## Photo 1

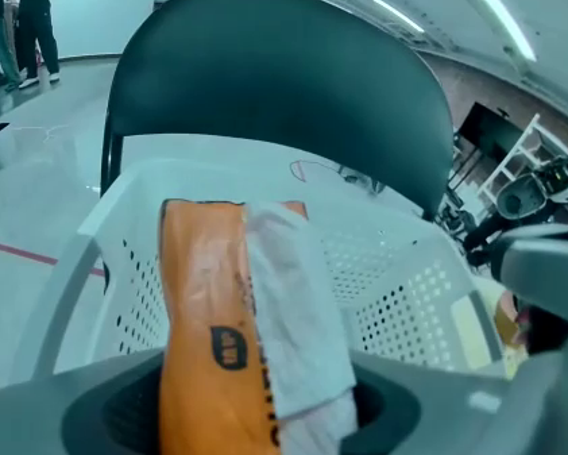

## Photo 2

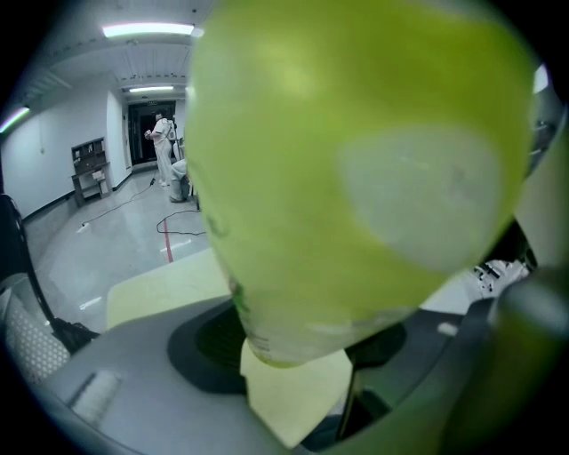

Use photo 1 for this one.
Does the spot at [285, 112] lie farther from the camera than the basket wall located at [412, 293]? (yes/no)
no

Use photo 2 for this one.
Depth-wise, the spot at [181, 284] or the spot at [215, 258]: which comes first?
the spot at [181, 284]

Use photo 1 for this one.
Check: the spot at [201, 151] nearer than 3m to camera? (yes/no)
yes

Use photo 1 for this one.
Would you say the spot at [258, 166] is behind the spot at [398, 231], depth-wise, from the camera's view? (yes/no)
yes

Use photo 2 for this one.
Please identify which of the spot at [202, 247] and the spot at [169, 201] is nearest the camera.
the spot at [202, 247]

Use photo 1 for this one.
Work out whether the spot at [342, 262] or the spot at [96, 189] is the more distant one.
the spot at [96, 189]

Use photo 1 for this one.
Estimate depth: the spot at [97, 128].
about 1.135m

